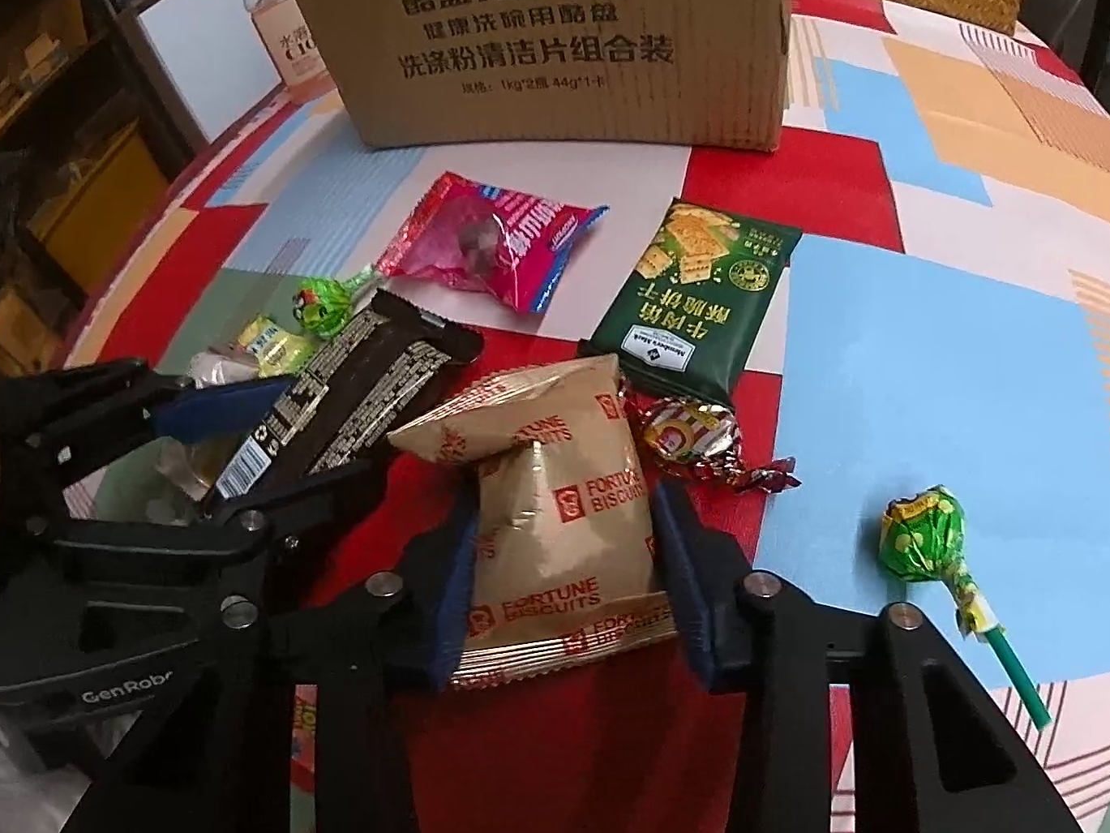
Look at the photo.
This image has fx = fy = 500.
<question>Sweeping upward from the bottom border of the picture, would the foil-wrapped candy at pixel (686, 438) be reached before the green cracker pack?</question>
<answer>Yes.</answer>
<question>Which side edge of the image is the snack bar close to, left or right?</question>
<answer>Left.</answer>
<question>Which would a vertical shutter slit moving right-to-left across the frame expose last, the snack bar or the foil-wrapped candy at pixel (686, 438)?</question>
<answer>The snack bar.</answer>
